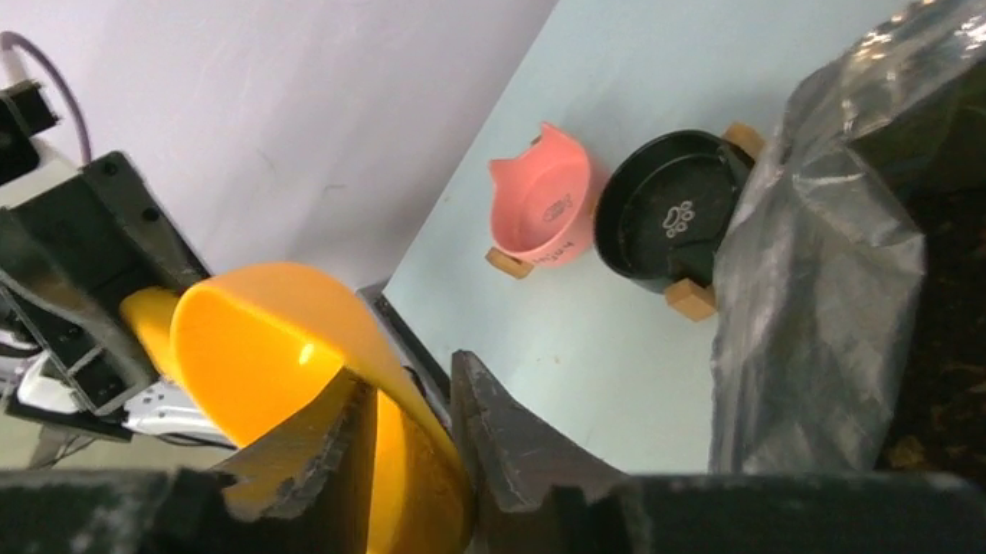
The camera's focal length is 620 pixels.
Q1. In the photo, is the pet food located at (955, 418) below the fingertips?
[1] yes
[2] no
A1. 1

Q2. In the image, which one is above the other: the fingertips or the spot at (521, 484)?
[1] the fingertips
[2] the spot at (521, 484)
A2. 1

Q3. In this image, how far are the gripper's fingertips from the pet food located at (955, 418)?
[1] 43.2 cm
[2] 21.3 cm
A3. 2

